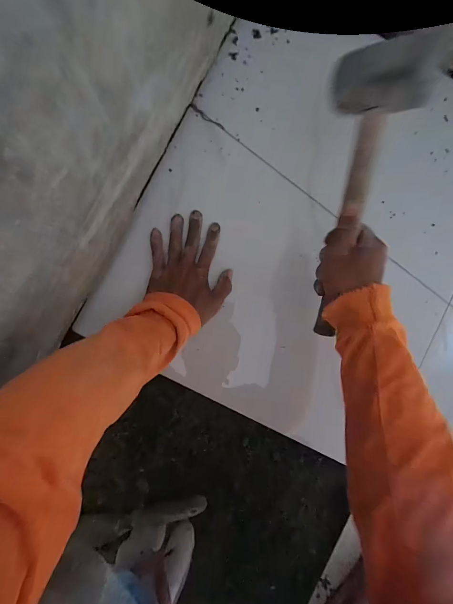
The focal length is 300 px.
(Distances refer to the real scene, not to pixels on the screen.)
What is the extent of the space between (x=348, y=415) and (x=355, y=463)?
40 mm

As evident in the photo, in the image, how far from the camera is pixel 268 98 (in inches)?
17.57

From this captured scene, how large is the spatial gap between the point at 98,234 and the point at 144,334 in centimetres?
12.0

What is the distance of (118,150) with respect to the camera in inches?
11.08

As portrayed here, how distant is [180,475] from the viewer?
44.9 centimetres

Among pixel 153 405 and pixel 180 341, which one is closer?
pixel 180 341

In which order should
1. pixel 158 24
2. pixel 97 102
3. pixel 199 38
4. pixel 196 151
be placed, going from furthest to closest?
pixel 196 151
pixel 199 38
pixel 158 24
pixel 97 102

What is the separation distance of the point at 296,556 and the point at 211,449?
0.206 meters

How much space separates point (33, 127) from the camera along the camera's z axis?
18.0 centimetres

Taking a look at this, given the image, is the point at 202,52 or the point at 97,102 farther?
the point at 202,52

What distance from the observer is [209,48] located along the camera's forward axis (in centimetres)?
36.8

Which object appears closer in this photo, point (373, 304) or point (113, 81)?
point (113, 81)

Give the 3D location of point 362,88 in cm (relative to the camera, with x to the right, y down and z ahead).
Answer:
(13.7, -21.4, 30.0)

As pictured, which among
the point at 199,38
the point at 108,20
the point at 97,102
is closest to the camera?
the point at 108,20

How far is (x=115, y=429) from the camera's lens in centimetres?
43.3

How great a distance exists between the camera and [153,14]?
0.238m

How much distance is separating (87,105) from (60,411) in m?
0.217

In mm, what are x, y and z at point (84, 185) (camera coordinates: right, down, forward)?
(-123, -101, 259)

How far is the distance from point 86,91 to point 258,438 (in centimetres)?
45.8

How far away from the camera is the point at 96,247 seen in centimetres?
33.5

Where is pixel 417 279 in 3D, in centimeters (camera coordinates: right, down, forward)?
(29.2, -3.5, 45.5)

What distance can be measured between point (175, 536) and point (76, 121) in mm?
534

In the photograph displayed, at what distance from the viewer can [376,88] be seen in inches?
11.56
